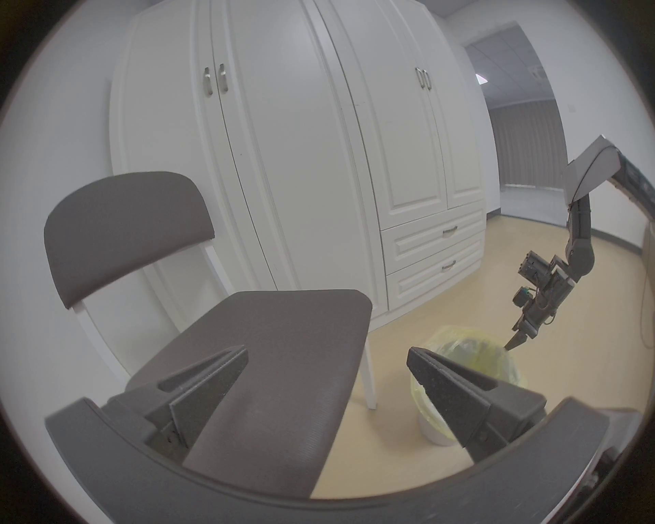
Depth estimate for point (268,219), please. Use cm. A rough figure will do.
It's about 49 cm away.
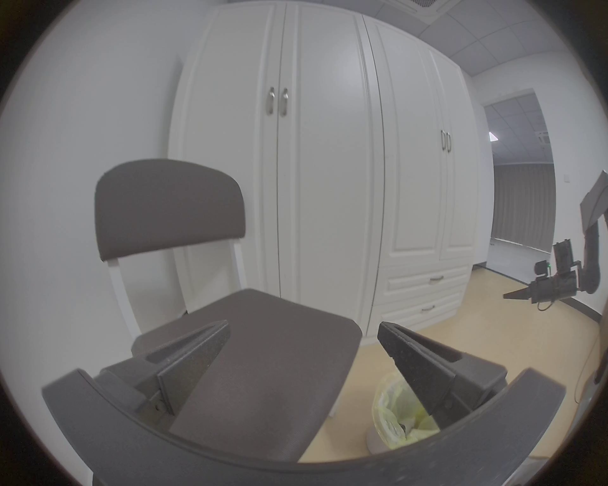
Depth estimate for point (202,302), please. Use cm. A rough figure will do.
It's about 57 cm away.
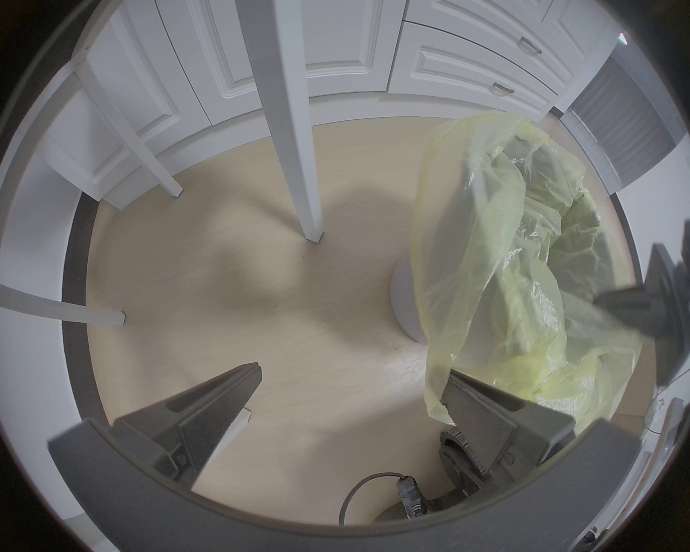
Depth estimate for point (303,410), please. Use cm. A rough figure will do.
It's about 25 cm away.
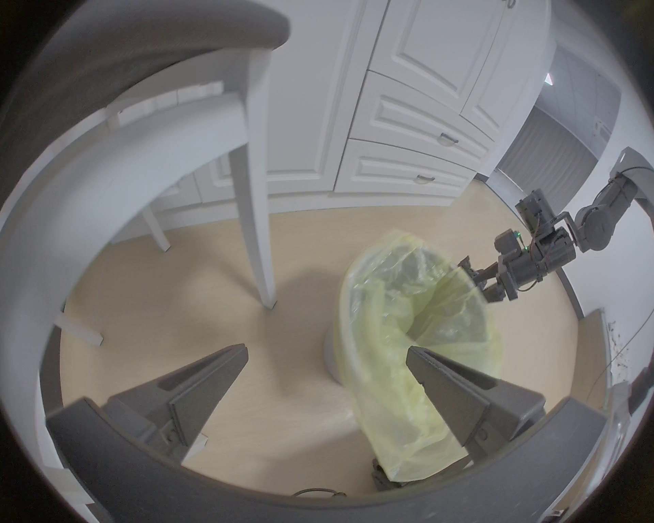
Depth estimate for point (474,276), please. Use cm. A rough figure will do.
It's about 37 cm away.
